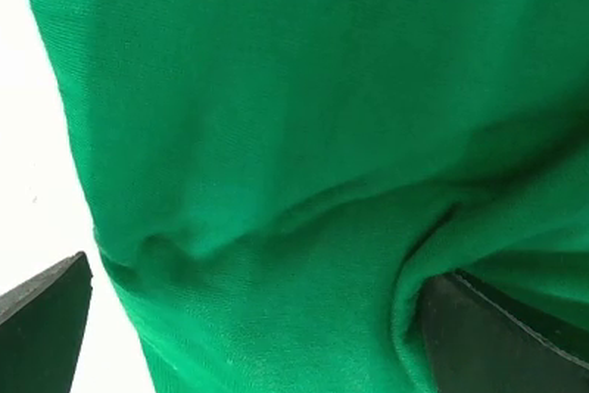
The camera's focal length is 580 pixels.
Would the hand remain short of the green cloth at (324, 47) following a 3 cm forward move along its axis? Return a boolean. False
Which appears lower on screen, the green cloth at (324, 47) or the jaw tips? The jaw tips.
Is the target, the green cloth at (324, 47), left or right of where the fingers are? Right.
